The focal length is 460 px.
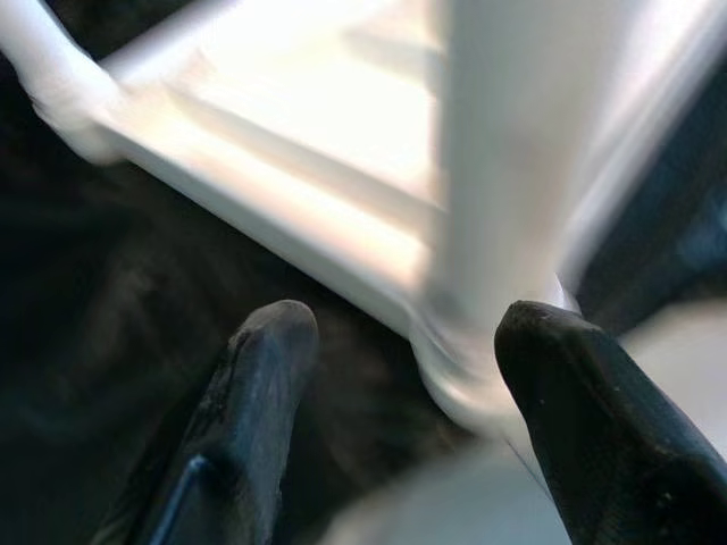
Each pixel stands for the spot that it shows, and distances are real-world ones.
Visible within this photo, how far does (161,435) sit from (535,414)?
0.062 m

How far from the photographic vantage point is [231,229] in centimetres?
23.4

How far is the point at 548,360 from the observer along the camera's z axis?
0.078 m

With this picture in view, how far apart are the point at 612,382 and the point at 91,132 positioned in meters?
0.315

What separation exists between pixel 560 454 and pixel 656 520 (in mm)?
18

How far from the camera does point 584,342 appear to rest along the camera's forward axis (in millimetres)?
73

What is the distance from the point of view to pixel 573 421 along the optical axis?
0.070 m

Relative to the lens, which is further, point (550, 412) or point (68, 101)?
point (68, 101)

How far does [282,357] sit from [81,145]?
0.936 ft

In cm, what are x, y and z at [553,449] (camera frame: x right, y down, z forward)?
(3.1, 3.0, 7.6)

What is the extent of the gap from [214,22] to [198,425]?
0.333 meters

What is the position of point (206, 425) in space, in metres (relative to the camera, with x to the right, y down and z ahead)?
(-0.021, 0.020, 0.060)

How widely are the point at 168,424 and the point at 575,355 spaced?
0.199ft

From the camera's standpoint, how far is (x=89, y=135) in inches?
11.14

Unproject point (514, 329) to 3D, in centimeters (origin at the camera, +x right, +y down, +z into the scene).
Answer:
(3.0, 1.2, 9.3)

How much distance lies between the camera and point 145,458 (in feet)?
0.191

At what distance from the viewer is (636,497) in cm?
5.9

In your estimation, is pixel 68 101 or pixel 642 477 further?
pixel 68 101

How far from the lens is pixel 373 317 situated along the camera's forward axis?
0.184 meters

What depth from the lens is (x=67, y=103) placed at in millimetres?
265
